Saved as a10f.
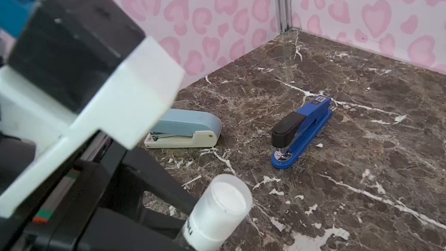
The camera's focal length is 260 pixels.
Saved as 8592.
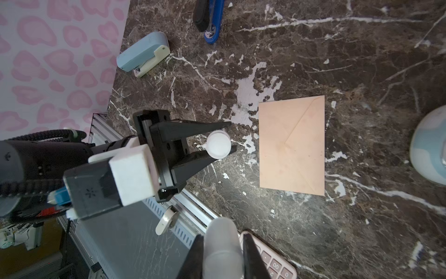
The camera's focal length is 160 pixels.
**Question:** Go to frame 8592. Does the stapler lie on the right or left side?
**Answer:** left

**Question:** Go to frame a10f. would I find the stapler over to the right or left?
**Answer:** right

